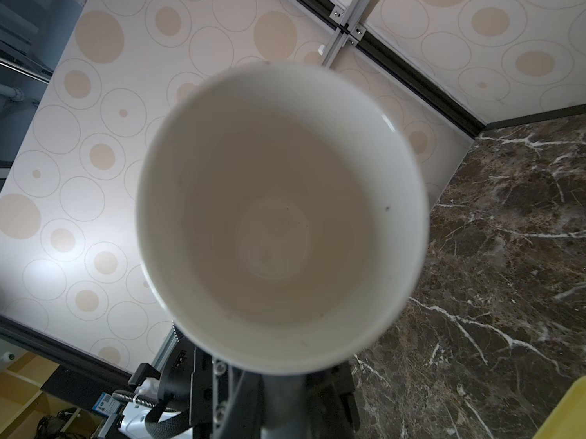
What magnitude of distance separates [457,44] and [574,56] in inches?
7.06

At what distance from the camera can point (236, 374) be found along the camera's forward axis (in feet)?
0.317

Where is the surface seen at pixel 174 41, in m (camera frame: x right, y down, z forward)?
(-0.279, -0.393, 0.604)

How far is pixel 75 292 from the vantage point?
66.5cm

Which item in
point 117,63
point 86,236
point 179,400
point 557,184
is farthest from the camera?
point 86,236

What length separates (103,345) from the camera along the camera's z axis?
69.6 cm

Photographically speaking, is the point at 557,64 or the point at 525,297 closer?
the point at 525,297

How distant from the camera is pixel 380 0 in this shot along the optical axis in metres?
0.537

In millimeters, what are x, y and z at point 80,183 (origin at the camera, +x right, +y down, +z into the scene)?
(-519, -82, 625)

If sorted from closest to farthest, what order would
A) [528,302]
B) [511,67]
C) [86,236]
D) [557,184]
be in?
[528,302] < [557,184] < [511,67] < [86,236]

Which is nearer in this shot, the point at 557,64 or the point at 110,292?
the point at 557,64

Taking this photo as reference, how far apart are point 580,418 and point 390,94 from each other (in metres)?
0.645

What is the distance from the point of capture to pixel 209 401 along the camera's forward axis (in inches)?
6.69

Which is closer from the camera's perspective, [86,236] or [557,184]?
[557,184]

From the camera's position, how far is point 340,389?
0.166 metres

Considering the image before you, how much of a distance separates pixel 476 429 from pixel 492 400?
44mm

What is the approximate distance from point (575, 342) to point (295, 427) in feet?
1.419

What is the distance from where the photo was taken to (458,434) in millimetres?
390

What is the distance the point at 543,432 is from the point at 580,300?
15.8cm

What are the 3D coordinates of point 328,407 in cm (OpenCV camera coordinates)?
(0.9, 4.5, 6.7)

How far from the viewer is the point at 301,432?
74 mm

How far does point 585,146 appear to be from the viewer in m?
0.427

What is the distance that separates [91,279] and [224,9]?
2.319 ft
